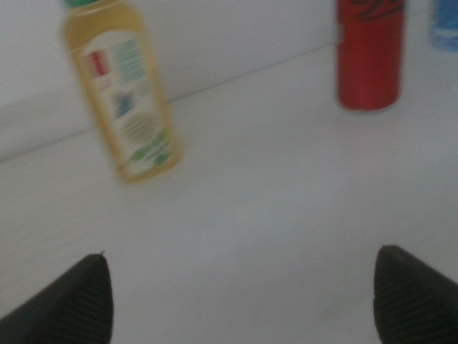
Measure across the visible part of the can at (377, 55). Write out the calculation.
True size ~ 5.2 cm
Edge pixels: (337, 55), (401, 55)
Size in pixels = 401 - 337 = 64 px
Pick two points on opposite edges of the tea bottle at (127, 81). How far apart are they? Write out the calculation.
True size ~ 5.7 cm
Edge pixels: (86, 96), (156, 72)
Size in pixels = sqrt((156 - 86)**2 + (96 - 72)**2) = 74 px
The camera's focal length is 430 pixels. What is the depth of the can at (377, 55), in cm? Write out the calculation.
Distance from the camera = focal length * true size / size in pixels = 430 * 5.2 / 64 = 34.9 cm
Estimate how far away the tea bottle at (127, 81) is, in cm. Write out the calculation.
Distance from the camera = focal length * true size / size in pixels = 430 * 5.7 / 74 = 33.1 cm
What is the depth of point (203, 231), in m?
0.326
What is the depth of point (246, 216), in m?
0.330
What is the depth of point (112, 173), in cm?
42.7
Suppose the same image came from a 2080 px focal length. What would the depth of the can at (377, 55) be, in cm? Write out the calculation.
Distance from the camera = focal length * true size / size in pixels = 2080 * 5.2 / 64 = 169.0 cm
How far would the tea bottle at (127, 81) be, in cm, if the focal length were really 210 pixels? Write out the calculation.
Distance from the camera = focal length * true size / size in pixels = 210 * 5.7 / 74 = 16.2 cm
